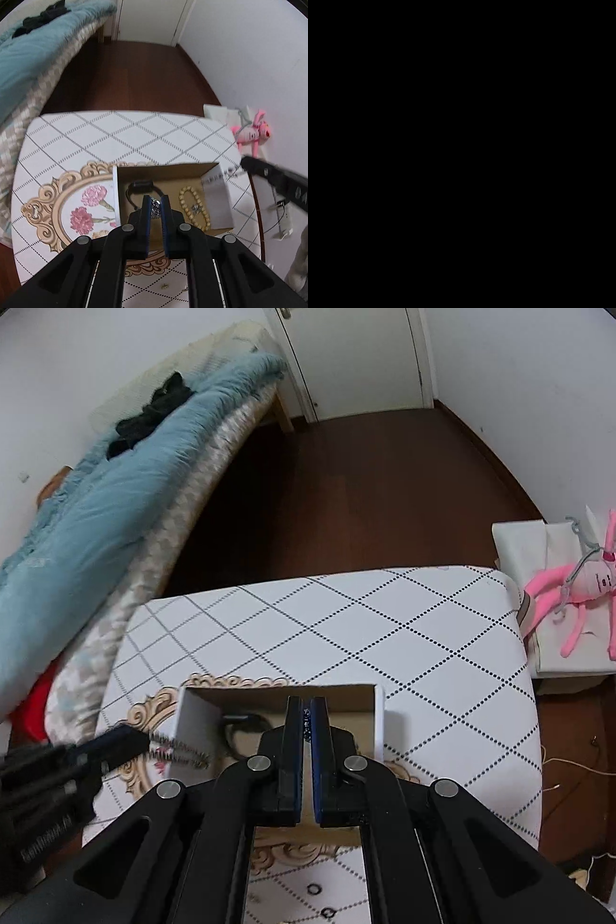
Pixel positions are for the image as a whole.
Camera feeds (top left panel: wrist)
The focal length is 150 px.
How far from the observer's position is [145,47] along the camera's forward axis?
150.5 cm

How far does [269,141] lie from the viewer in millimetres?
641

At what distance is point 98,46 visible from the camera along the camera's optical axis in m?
1.347

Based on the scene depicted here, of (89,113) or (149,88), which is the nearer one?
(89,113)

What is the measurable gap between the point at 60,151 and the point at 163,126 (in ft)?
0.774

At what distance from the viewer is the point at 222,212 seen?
0.216m

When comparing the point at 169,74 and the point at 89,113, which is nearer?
the point at 89,113

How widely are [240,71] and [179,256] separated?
114.5cm

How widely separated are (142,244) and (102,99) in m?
1.028

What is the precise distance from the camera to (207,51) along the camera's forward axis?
3.649 ft

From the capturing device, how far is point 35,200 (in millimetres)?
194

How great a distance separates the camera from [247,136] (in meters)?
0.685

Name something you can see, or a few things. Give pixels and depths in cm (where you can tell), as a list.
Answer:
- silver chain [155,210]
- black bracelet [141,186]
- beige bead bracelet [191,208]
- open white cardboard box [217,201]: 23.2 cm

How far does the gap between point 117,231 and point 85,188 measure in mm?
195

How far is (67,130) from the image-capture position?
0.276 meters

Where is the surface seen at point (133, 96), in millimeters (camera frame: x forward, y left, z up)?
(998, 147, 416)

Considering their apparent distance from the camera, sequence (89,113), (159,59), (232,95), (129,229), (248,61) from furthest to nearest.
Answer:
(159,59) > (232,95) > (248,61) > (89,113) > (129,229)

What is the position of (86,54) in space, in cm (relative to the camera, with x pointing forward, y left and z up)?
(120.7, 74.4, 111.7)
